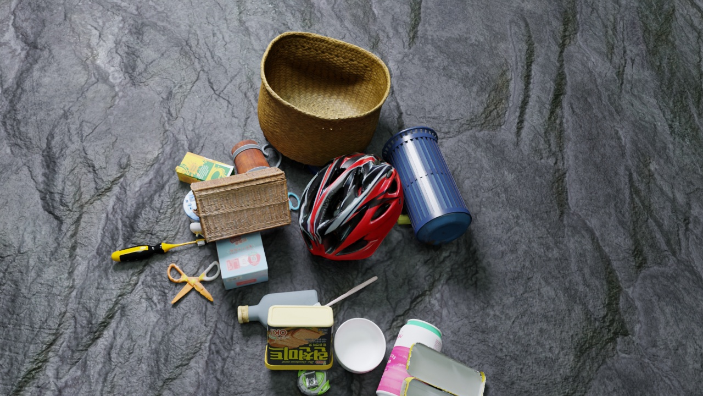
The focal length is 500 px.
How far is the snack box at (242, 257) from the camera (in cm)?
105.8
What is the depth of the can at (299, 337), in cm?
97.3
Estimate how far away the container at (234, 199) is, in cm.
105.0
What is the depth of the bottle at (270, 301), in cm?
103.1
